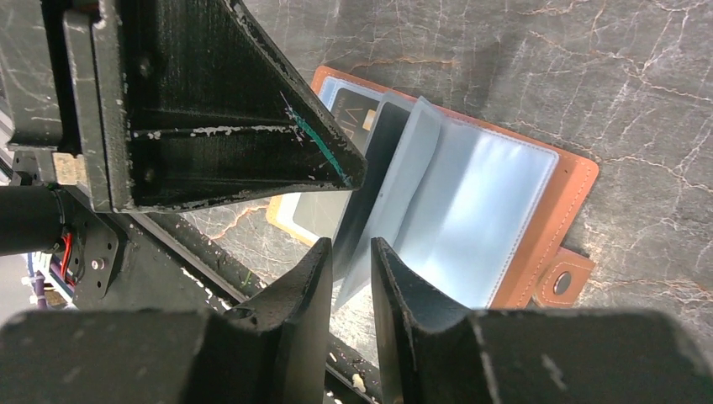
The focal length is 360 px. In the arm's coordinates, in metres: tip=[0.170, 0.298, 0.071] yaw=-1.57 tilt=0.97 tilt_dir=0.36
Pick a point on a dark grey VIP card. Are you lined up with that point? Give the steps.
Dark grey VIP card: at (320, 205)
Where the gripper would land if lowered vertically: (402, 233)
Offset right in the image: about -0.046 m
Offset up in the image: about 0.016 m
Image right, in the arm's axes = (cos(yaw), sin(yaw)) = (cos(-1.57), sin(-1.57)) = (0.001, -1.000)
Image up, in the arm's axes = (-sin(yaw), cos(yaw)) = (1.000, 0.001)
Move = offset right * image right + offset up * image up = -0.046 * (0.001, -1.000) + 0.016 * (1.000, 0.001) = (0.016, 0.046) m
New position = tip + move = (0.170, 0.298) + (0.016, 0.046) = (0.186, 0.344) m
Length of the move = sqrt(0.016^2 + 0.046^2) = 0.049 m
Lined up (within 0.02 m)? 0.049 >= 0.02, so no
